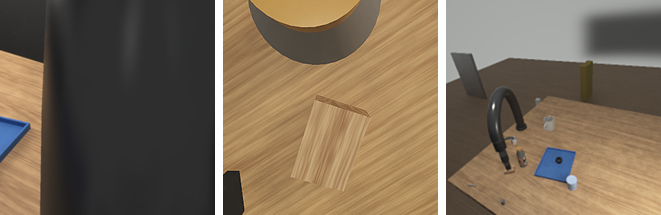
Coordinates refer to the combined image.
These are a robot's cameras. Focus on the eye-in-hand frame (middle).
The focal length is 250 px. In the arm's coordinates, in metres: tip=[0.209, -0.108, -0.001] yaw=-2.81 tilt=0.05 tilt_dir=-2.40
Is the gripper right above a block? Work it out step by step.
Block: at (330, 143)
Going straight down, the gripper lands at: (338, 151)
Offset right in the image ~ -0.006 m
Offset up in the image ~ 0.006 m
Image right, in the arm's axes = (cos(yaw), sin(yaw)) = (cos(-2.81), sin(-2.81)) = (-0.946, -0.326)
Image up, in the arm's axes = (-sin(yaw), cos(yaw)) = (0.326, -0.946)
Move = offset right * image right + offset up * image up = -0.006 * (-0.946, -0.326) + 0.006 * (0.326, -0.946) = (0.008, -0.004) m
Target = tip + move = (0.209, -0.108) + (0.008, -0.004) = (0.217, -0.112) m
Length of the move = sqrt(0.008**2 + (-0.004)**2) = 0.009 m
Lined up (within 0.02 m)? 0.009 < 0.02, so yes
